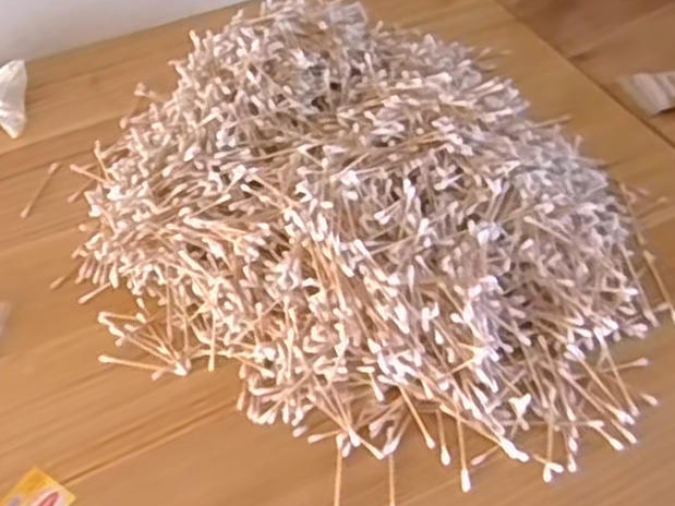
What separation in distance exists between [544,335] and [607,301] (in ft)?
0.217

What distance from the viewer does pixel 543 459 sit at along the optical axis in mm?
656

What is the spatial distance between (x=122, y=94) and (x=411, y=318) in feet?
1.575

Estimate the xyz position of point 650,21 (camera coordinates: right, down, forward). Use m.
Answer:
(0.398, -0.297, 1.100)

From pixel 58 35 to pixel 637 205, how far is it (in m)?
0.885

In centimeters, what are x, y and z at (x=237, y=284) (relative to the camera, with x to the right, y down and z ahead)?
(-8.1, 2.5, 67.9)

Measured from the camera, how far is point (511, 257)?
0.717m

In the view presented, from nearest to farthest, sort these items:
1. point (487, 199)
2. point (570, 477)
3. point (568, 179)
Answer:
1. point (570, 477)
2. point (487, 199)
3. point (568, 179)

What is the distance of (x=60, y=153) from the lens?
876 millimetres

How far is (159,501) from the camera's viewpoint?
0.626 meters

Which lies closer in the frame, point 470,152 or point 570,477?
point 570,477

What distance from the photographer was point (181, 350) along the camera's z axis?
0.709 m

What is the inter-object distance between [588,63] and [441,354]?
64.8 centimetres

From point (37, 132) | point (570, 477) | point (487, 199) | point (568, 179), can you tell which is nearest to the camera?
point (570, 477)

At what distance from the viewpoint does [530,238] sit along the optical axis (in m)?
0.722

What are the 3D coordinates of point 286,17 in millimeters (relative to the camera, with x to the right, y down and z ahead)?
(-54, -249, 880)

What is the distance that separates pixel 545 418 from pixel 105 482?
34.2cm

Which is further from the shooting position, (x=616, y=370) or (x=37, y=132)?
(x=37, y=132)

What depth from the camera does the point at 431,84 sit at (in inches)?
31.10

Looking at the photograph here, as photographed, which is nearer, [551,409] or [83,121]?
[551,409]

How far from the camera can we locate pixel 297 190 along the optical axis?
0.698 metres

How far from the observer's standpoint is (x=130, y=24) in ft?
4.259

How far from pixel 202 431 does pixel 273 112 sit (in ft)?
0.992
